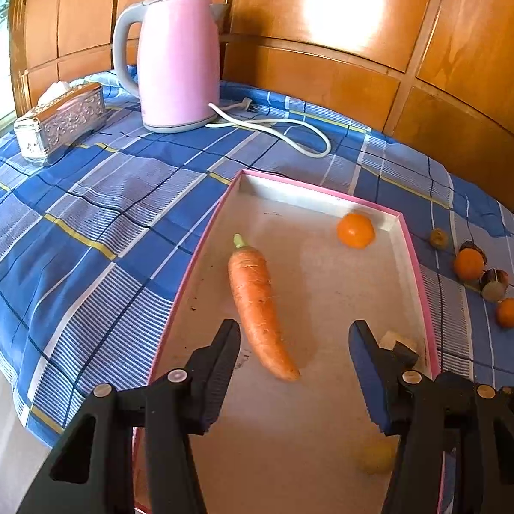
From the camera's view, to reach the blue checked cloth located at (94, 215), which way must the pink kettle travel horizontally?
Left
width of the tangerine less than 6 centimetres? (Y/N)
Y
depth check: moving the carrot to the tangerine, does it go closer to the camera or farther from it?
Farther
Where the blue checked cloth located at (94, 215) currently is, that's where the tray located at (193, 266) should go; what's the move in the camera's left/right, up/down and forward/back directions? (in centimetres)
Left by 14.4 centimetres, up by 5.2 centimetres and forward by 4.8 centimetres
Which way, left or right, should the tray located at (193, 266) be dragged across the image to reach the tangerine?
Right
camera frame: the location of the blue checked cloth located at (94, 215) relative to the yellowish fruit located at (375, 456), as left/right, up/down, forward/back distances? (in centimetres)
Left by 27.0 centimetres, up by 18.1 centimetres and forward by 8.9 centimetres
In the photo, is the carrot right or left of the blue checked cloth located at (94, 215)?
Right
